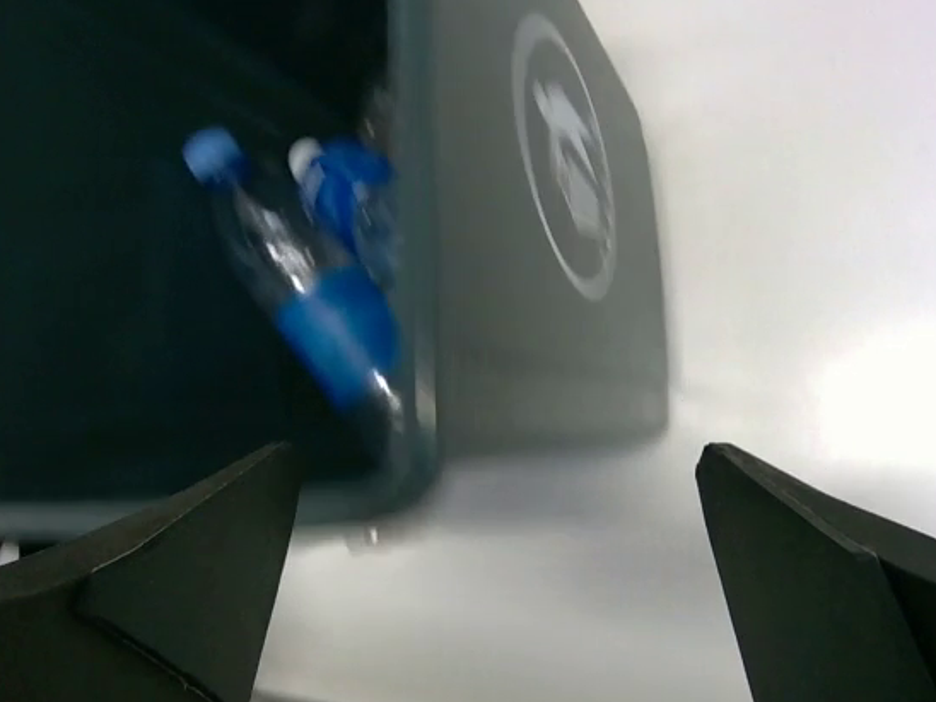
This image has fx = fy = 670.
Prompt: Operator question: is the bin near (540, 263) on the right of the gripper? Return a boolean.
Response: true

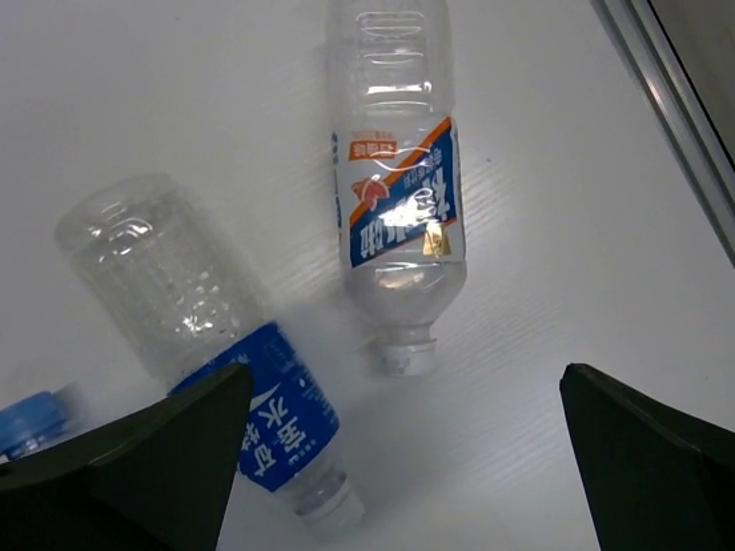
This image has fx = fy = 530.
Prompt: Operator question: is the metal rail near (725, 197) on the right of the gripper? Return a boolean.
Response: true

